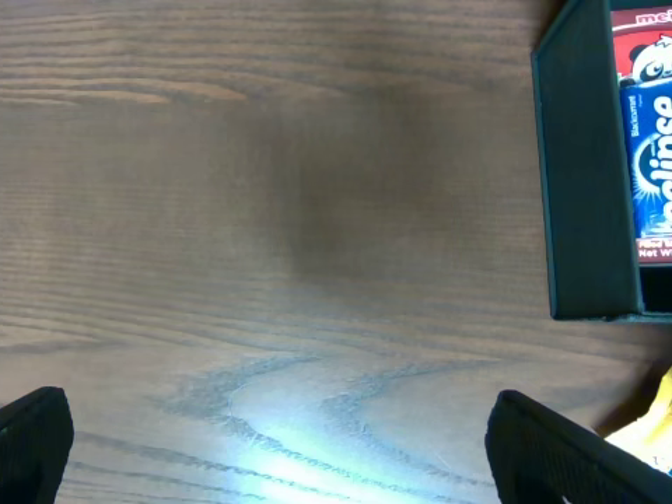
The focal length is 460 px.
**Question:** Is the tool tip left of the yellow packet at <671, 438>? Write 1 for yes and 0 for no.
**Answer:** 1

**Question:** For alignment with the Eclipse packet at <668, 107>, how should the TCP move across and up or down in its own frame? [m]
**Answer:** 0.189 m right, then 0.040 m up

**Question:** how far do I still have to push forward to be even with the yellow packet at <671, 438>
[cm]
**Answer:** 10.7 cm

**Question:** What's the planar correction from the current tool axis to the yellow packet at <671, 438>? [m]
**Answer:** 0.218 m right, then 0.128 m down

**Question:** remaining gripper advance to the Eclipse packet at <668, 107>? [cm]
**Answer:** 15.4 cm

